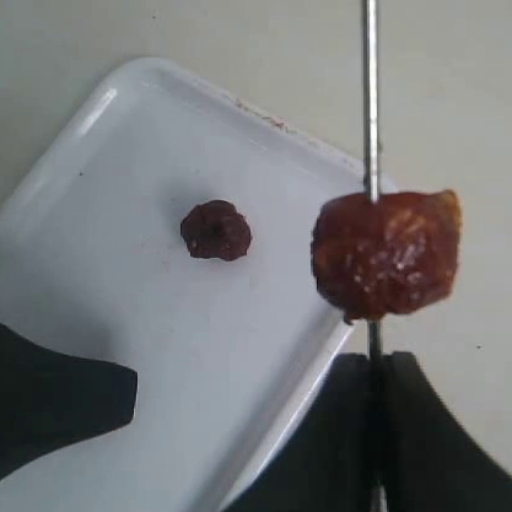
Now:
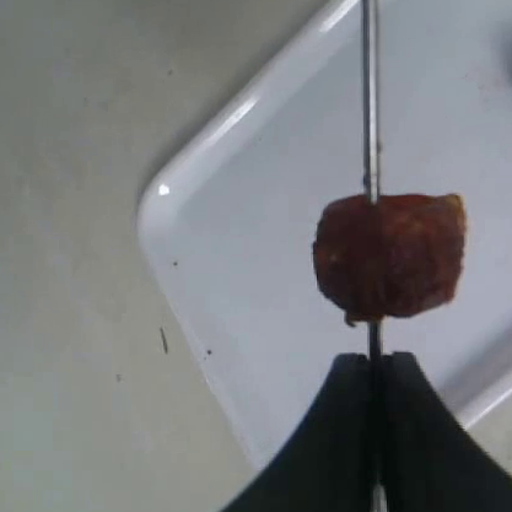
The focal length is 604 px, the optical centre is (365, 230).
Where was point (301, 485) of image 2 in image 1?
on the gripper
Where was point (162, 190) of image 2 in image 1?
out of view
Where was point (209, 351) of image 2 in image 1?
out of view
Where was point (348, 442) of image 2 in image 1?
on the gripper
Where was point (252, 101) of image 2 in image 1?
out of view
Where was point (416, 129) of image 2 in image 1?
[106, 301]
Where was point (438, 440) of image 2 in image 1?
on the gripper
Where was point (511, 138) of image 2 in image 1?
[189, 291]
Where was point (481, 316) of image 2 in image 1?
[189, 463]
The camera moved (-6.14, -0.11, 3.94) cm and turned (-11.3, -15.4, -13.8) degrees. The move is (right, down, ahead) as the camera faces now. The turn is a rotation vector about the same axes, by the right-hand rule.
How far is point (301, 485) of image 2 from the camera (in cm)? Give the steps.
Match in image 1: it moves with the camera, so can't triangulate
Estimated depth: about 7.4 cm
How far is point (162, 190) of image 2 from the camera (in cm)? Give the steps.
Match in image 1: out of view, so can't triangulate
Estimated depth: about 31.1 cm
